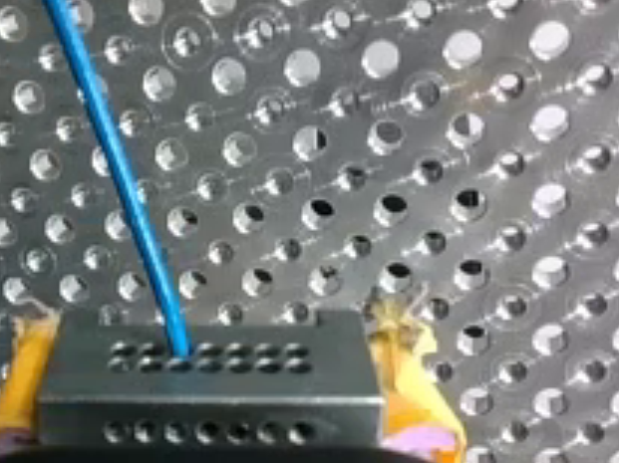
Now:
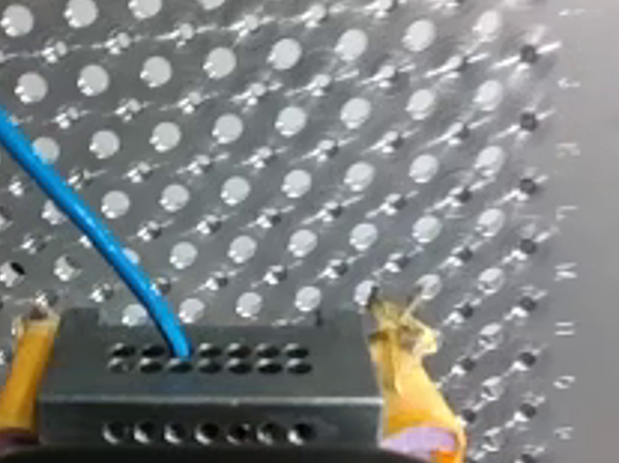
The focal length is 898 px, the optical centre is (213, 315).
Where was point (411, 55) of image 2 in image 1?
out of view
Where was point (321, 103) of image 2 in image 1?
out of view
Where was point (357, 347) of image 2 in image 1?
on the gripper
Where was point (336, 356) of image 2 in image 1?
on the gripper
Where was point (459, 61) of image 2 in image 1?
out of view
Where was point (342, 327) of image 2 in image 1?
on the gripper
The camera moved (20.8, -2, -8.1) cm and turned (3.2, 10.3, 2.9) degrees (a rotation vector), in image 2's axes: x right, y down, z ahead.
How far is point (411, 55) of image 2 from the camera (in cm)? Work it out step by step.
Same point in image 1: out of view, so can't triangulate
Depth by eye ≈ 29.8 cm
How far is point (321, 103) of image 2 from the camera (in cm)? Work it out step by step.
Same point in image 1: out of view, so can't triangulate
Depth by eye ≈ 30.6 cm
